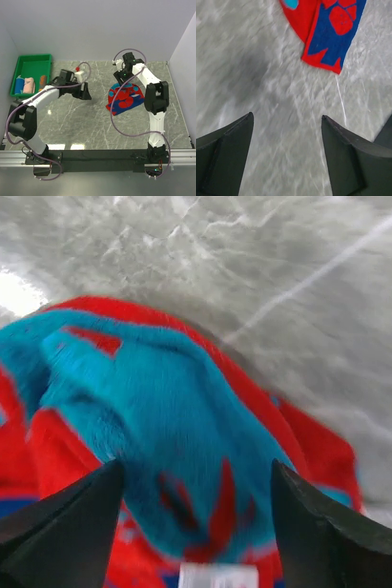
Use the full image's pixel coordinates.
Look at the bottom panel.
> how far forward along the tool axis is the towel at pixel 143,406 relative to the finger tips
Approx. 0.8 inches
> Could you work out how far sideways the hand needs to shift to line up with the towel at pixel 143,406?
Left by 0.8 inches
